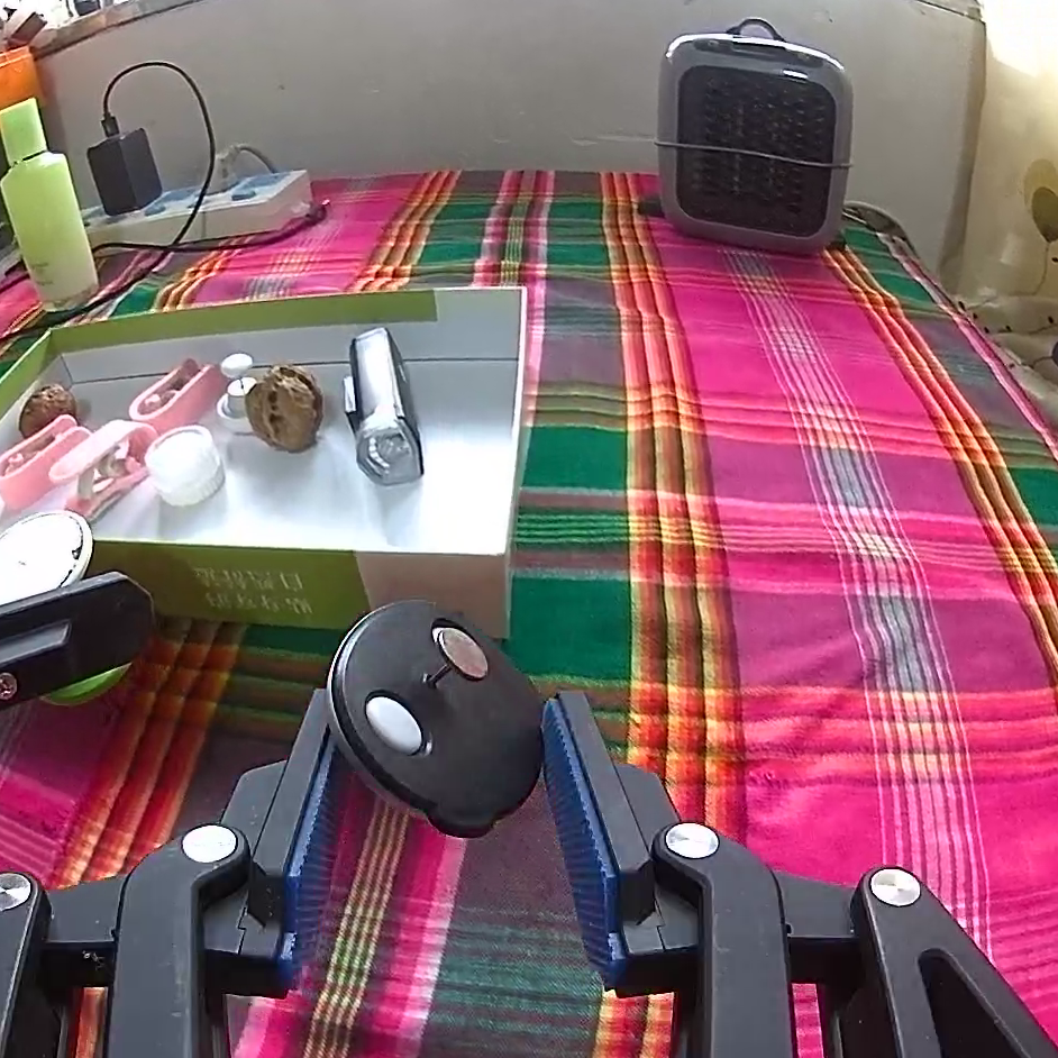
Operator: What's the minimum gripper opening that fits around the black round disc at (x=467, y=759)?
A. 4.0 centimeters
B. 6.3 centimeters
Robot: A.
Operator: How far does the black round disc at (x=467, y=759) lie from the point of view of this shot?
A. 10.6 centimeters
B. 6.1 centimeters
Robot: A.
